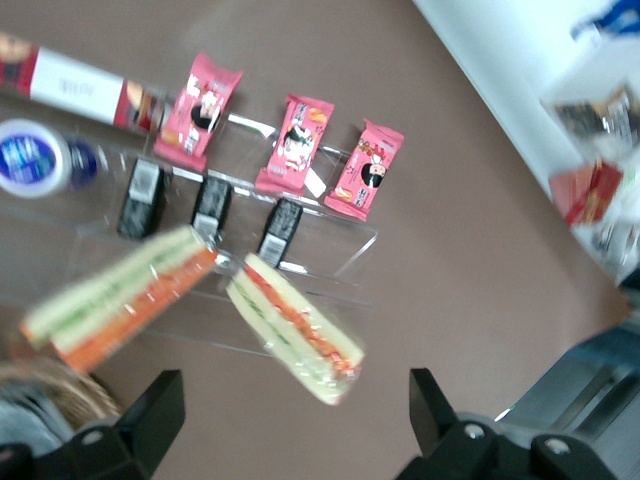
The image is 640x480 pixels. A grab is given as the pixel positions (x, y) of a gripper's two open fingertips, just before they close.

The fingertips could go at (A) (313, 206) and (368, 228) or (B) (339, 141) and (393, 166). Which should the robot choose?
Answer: B

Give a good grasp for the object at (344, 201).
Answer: [[331, 151], [388, 183]]

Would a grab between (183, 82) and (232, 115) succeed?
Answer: Yes

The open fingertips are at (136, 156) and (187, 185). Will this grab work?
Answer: No

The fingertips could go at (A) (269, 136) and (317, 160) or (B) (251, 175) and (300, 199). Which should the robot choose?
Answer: A

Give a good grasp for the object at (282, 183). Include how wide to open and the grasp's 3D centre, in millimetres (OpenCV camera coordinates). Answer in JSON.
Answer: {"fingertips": [[268, 136], [319, 157]], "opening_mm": 68, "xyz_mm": [-37, -116, 479]}

